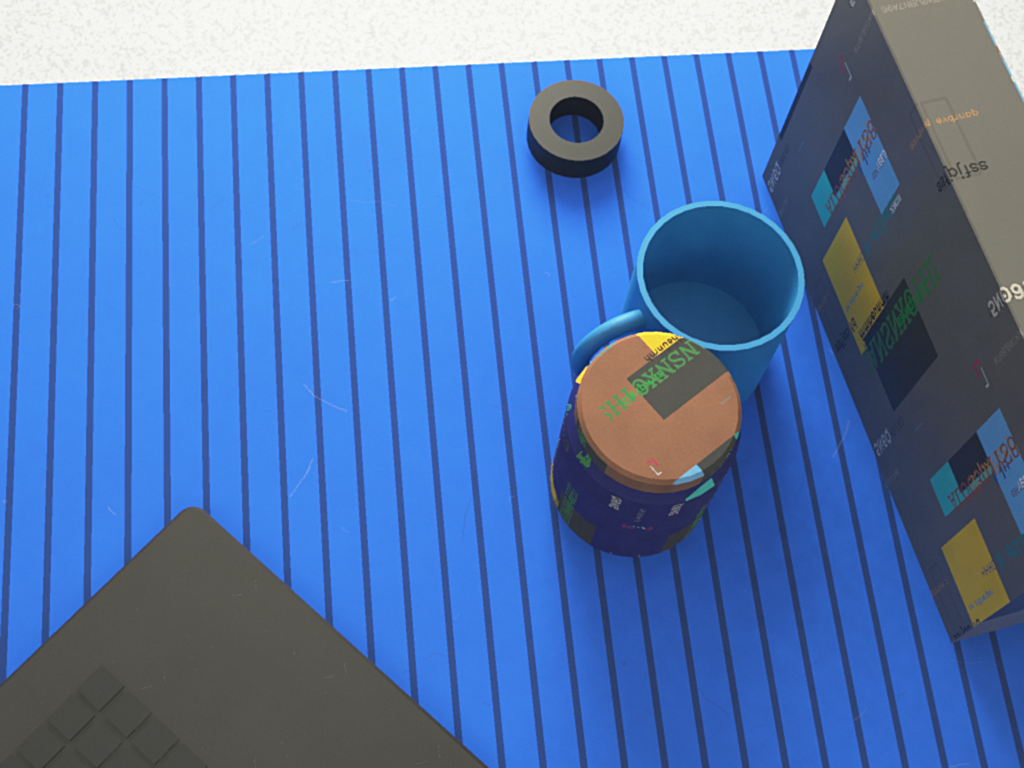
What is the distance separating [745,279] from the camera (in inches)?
31.41

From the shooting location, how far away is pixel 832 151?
754 mm

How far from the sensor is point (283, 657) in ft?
2.345

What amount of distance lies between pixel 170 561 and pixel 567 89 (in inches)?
13.98

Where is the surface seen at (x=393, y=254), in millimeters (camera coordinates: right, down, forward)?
(-67, -74, 823)

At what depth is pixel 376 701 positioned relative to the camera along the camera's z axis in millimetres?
709

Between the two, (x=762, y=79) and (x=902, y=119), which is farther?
(x=762, y=79)

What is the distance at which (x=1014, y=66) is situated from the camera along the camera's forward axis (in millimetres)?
1721

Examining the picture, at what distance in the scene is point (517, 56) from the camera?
5.516ft

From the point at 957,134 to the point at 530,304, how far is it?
26.1 centimetres

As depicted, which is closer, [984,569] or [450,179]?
[984,569]

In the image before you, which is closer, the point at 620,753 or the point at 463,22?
the point at 620,753

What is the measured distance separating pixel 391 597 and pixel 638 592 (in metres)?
0.128

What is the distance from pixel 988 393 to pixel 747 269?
0.575 feet

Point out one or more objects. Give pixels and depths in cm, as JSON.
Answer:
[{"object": "jar", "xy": [645, 443], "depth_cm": 66.7}, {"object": "mug", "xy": [711, 288], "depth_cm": 82.2}]

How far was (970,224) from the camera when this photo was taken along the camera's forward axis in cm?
63.2

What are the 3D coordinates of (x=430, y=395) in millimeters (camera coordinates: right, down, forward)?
(-44, 6, 789)

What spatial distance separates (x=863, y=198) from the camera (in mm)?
731
